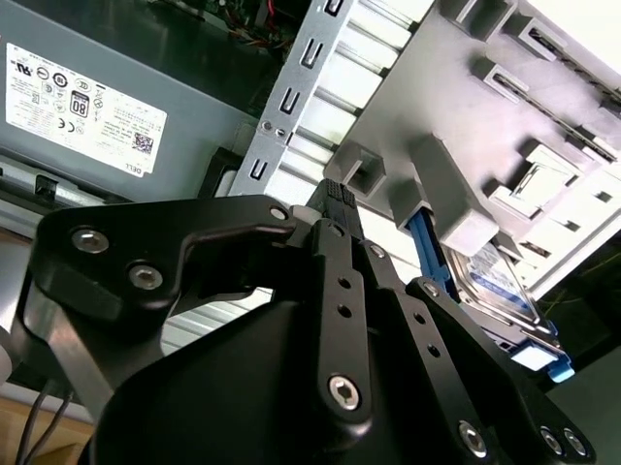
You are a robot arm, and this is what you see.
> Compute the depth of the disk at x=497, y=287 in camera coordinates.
approx. 29.9 centimeters
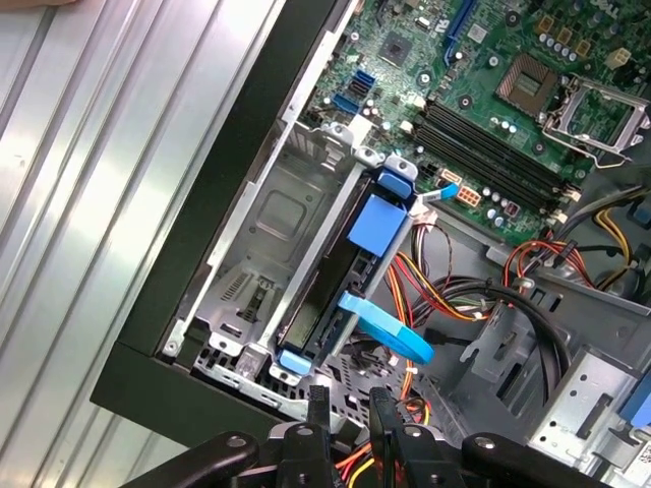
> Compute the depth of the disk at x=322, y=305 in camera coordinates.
approx. 21.0 centimeters
